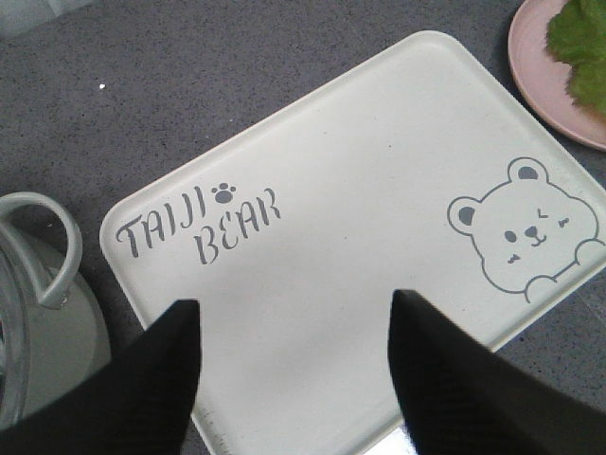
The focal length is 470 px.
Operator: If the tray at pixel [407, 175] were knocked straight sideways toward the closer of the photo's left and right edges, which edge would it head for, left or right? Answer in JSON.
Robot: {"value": "right"}
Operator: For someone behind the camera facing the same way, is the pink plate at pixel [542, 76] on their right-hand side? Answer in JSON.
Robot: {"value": "yes"}
